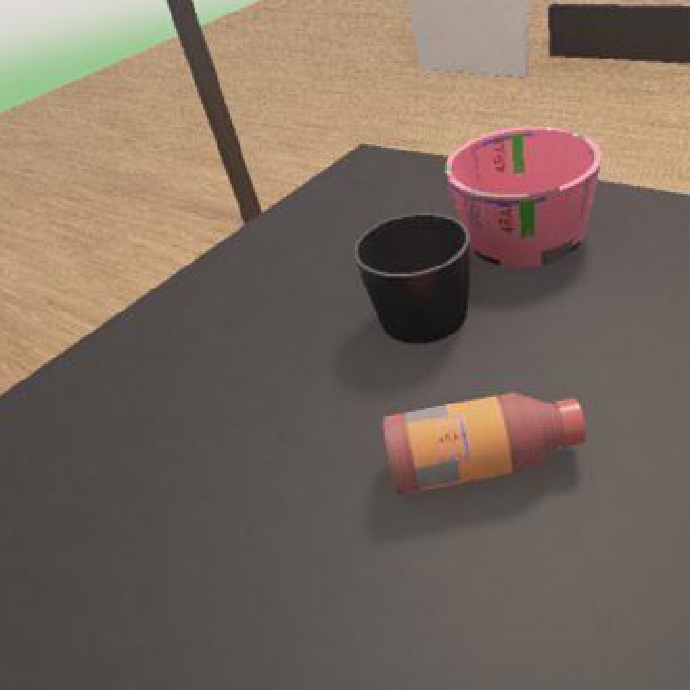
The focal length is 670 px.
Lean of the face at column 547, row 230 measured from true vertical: 11°
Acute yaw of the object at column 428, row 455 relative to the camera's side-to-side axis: 2°
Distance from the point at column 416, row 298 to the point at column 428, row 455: 151 millimetres
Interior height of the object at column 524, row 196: 73 millimetres
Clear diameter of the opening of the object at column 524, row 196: 132 millimetres
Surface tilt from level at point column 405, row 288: 86°
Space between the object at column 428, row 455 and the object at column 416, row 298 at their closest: 107 millimetres
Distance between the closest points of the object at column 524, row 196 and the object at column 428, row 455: 195 millimetres
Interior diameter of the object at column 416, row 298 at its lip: 90 millimetres
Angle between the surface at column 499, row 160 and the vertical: 9°
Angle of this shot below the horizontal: 38°
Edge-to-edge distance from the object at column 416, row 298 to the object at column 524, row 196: 36 millimetres
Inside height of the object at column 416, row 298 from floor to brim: 72 millimetres
